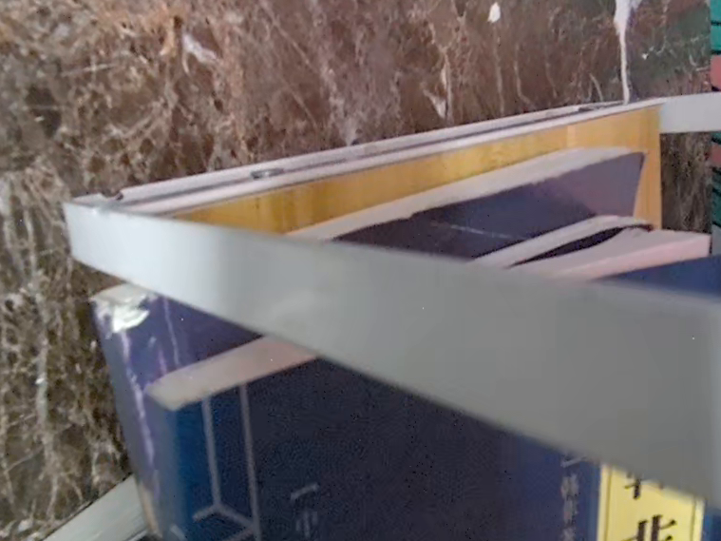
<question>Q: distance between the spot at (216, 350) and the spot at (22, 347), in centimetres? A rough figure will do. Number only.</question>
<answer>6</answer>
<question>Checking: how far is the spot at (216, 350) from my camera right now, in centimetres? A rough figure will do. Number only.</question>
<answer>11</answer>
<question>Along the viewing direction, how far away is the spot at (39, 5), in centimetres? A rough figure will do. Number only.</question>
<answer>13</answer>
